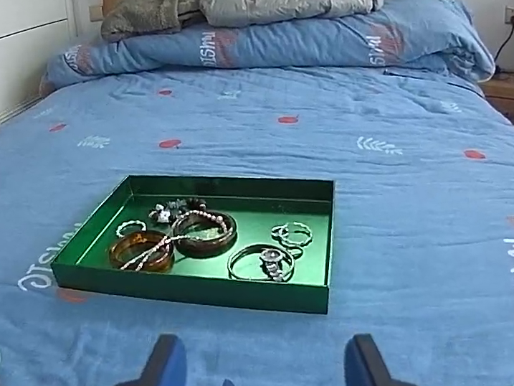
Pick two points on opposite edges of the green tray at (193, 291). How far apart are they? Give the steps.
Real span ≈ 30.9 cm
Opposite edges: (76, 230), (332, 248)
Span in pixels = √((332 − 76)² + (248 − 230)²) = 257 px
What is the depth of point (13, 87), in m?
1.540
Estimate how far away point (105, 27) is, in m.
1.358
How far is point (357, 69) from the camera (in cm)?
130.7
